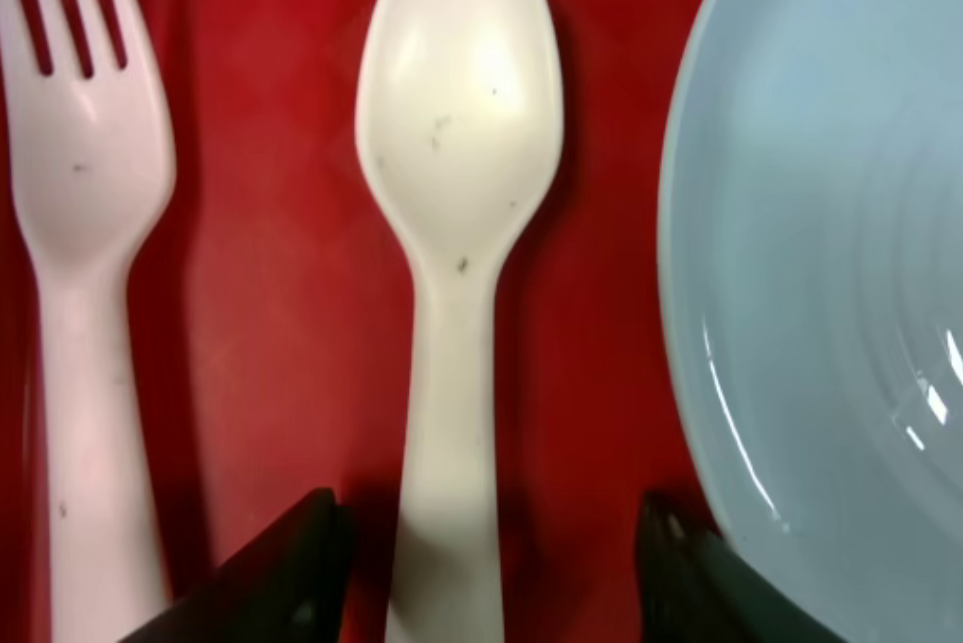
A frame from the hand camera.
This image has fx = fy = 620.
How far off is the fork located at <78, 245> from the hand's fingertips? ~8 centimetres
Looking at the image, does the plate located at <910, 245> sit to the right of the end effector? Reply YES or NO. YES
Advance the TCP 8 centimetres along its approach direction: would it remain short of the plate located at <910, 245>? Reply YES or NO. NO
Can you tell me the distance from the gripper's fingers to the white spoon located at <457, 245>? ~4 centimetres
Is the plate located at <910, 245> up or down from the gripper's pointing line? up
